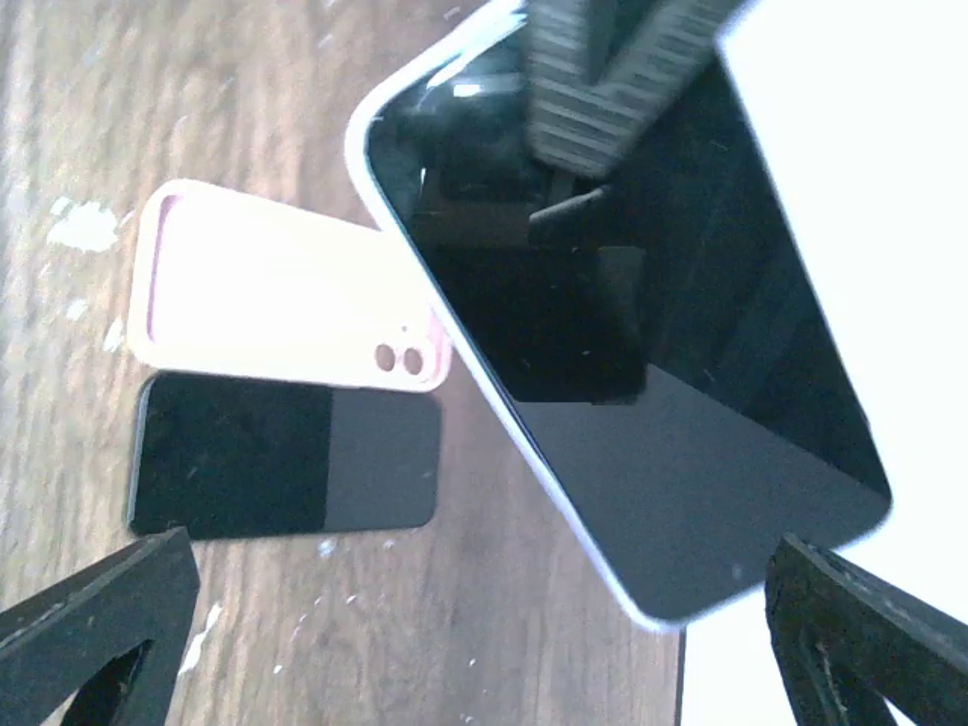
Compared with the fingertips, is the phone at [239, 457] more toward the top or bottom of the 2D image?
The phone at [239, 457] is nearer the top of the 2D image than the fingertips.
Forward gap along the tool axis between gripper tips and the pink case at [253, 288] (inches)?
I'd say 7.1 inches.
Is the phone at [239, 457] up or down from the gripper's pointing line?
Shift down.
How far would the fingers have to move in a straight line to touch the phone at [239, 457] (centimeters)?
Close to 19.2 centimeters.
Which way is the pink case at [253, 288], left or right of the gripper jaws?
Hmm, left.
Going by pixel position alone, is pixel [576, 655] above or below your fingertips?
Pixel [576, 655] appears below the fingertips in the photo.
